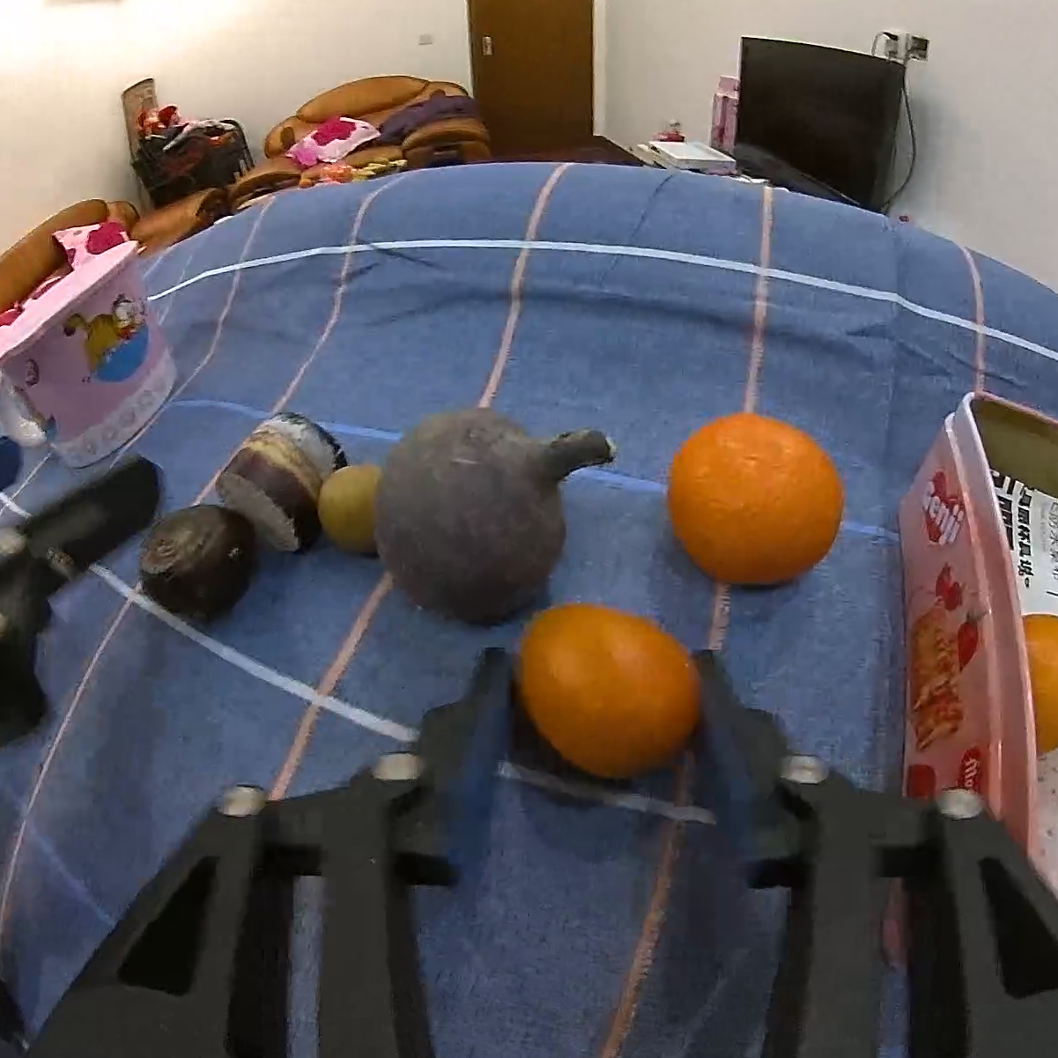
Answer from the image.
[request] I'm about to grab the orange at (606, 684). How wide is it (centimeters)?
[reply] 3.6 centimeters
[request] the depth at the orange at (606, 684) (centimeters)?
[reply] 9.7 centimeters
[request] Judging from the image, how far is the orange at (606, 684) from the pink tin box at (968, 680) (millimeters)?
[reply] 77 millimeters
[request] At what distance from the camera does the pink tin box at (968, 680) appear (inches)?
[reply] 3.6 inches
